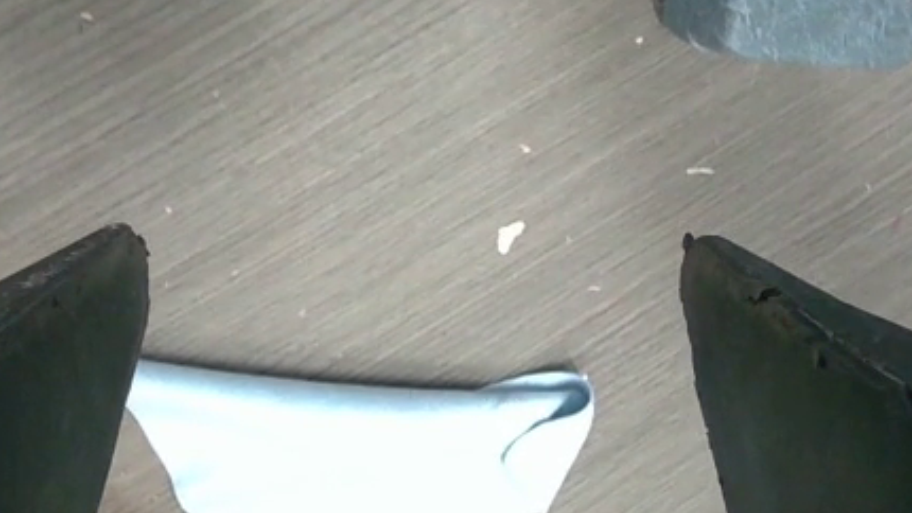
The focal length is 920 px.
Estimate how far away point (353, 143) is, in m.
0.244
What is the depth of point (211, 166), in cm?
23.4
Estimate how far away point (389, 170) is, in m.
0.250
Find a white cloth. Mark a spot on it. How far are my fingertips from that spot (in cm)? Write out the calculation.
Where the fingertips would meet: pixel (410, 243), depth ≈ 14.9 cm
White cloth: pixel (342, 482), depth ≈ 27.7 cm
Forward = object depth - fingertip depth = 27.7 - 14.9 = 12.8 cm
Right of the fingertips ≈ -2.3 cm
Down from the fingertips ≈ 8.8 cm
Distance = sqrt(forward^2 + right^2 + down^2) = sqrt(12.8^2 + (-2.3)^2 + 8.8^2) = 15.7 cm
